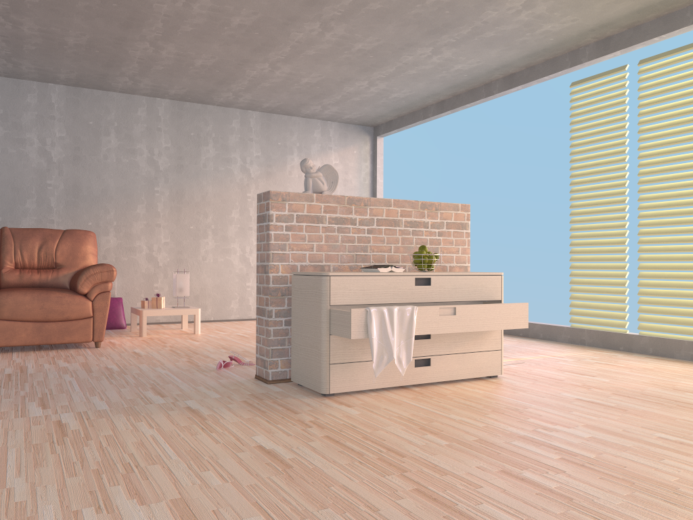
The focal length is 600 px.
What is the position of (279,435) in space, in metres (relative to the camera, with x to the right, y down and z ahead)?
(-0.26, 0.67, 2.28)

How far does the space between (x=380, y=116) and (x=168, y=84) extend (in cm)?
253

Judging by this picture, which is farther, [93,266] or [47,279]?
[47,279]

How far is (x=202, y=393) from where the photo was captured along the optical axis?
303 cm

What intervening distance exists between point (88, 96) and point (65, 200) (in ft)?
3.66

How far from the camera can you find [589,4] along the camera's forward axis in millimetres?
4169

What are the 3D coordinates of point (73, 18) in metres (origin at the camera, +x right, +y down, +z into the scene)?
(-2.03, -1.79, 4.45)

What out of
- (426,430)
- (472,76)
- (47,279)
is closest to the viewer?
(426,430)

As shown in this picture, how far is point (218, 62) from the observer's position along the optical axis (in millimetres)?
5402

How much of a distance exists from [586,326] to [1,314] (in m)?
4.52

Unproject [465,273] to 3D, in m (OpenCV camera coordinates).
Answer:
(0.67, 0.08, 3.36)

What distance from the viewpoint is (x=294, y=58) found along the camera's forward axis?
529cm

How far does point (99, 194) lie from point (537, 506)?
5.74 metres

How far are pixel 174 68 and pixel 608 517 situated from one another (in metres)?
5.21

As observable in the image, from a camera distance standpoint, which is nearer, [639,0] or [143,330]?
[639,0]

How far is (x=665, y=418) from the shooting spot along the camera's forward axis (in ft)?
8.41

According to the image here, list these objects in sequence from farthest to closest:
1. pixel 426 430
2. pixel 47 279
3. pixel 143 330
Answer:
pixel 143 330 → pixel 47 279 → pixel 426 430

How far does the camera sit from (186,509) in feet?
5.20

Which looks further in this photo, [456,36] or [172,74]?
[172,74]

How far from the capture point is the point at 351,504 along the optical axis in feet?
5.34

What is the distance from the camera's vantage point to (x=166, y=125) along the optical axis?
260 inches

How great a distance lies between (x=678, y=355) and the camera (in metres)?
4.23

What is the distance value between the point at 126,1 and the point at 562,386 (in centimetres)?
377
